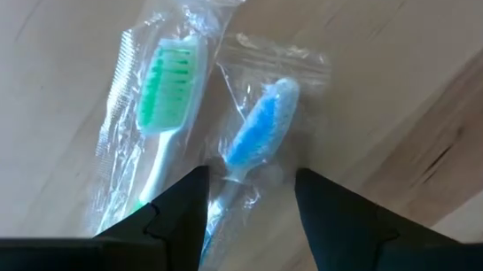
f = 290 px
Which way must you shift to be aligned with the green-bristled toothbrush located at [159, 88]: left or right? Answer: left
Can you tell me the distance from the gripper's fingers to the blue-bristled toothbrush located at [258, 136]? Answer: 1.0 inches
